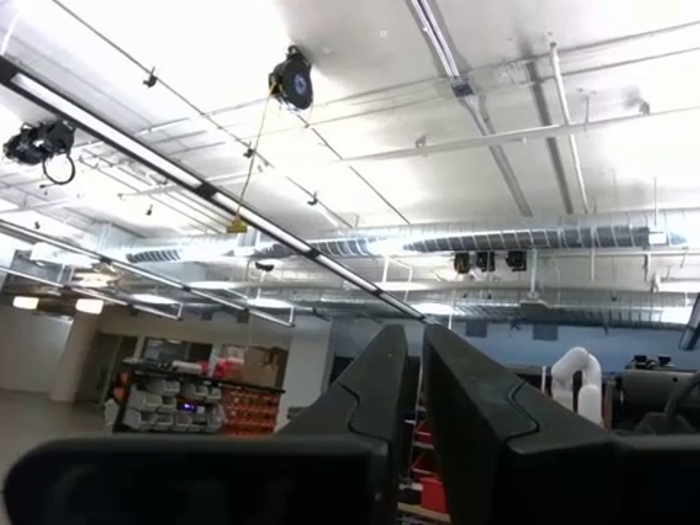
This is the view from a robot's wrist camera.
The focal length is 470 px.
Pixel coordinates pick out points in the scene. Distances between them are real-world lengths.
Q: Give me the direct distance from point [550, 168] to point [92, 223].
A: 5.7m
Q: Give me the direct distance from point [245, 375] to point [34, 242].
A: 3.5m
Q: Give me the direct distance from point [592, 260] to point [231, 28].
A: 3.9m
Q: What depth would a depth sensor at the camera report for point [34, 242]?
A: 6.4m
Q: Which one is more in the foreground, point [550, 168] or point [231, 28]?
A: point [231, 28]
